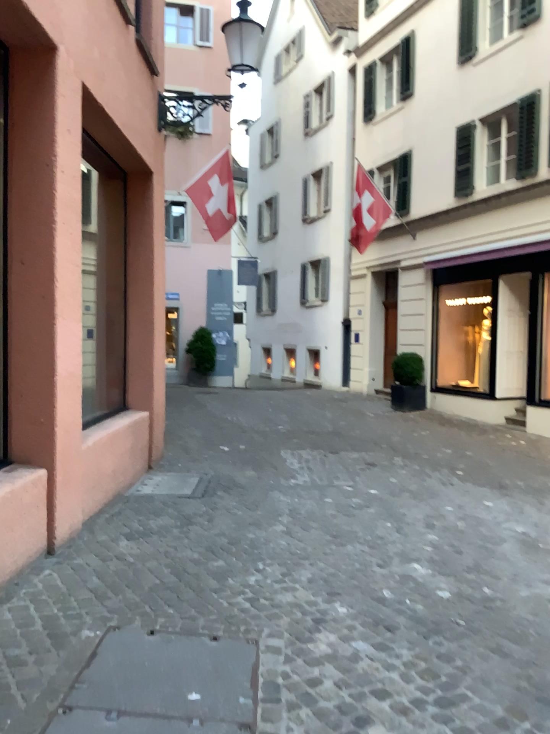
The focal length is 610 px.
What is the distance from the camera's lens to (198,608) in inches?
123

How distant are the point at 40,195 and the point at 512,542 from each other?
4.22m

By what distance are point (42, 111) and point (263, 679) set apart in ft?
11.3

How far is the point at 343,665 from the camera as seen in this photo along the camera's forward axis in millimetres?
2672

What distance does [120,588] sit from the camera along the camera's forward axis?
3.30 meters

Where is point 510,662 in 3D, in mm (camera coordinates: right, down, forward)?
(1094, 1404, 2834)

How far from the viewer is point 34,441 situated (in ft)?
12.7

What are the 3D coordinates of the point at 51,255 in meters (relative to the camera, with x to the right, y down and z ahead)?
(-1.41, -0.66, 3.89)

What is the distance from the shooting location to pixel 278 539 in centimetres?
434

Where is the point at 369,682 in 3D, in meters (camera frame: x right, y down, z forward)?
(0.40, 1.35, 2.55)

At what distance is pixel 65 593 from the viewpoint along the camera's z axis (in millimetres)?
3164

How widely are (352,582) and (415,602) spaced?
39cm

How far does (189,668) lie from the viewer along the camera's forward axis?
2535 mm

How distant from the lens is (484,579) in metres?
3.91

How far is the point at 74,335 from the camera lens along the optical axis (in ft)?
13.8

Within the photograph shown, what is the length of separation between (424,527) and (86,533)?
257 cm
